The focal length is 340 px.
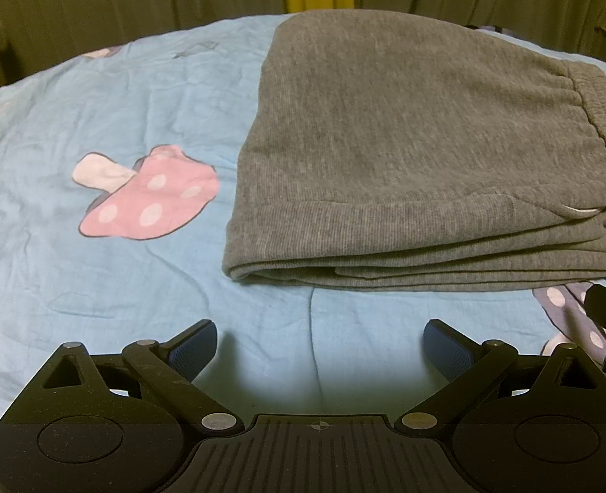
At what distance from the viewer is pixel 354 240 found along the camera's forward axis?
156 millimetres

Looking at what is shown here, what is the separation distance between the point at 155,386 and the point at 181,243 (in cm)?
15.2

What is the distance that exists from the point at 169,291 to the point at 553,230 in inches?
9.10

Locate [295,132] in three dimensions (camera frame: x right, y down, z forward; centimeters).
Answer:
(-0.5, -6.7, 19.3)

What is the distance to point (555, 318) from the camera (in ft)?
0.55

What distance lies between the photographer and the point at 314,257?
16.1 centimetres

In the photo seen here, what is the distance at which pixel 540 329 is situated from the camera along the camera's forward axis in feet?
0.54

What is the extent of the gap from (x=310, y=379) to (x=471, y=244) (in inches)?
4.25

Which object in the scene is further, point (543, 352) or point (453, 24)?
point (453, 24)

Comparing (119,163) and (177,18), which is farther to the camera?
(177,18)

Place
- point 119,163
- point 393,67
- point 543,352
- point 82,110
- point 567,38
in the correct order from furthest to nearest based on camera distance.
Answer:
point 567,38 → point 82,110 → point 119,163 → point 393,67 → point 543,352

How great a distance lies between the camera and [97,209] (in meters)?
0.23

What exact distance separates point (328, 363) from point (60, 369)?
0.13m

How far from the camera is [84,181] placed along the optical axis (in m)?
0.25

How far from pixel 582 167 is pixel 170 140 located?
0.33m

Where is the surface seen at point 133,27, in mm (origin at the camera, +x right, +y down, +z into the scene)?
(-615, -775, 908)

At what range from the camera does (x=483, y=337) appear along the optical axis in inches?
6.62

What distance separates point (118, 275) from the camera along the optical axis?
20.0 cm

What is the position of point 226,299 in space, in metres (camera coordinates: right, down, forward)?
(-0.044, 0.030, 0.191)

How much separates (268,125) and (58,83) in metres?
0.46

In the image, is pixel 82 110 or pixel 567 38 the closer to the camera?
pixel 82 110

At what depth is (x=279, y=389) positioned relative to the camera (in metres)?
0.16

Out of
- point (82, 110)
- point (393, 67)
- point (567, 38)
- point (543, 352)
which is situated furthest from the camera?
point (567, 38)
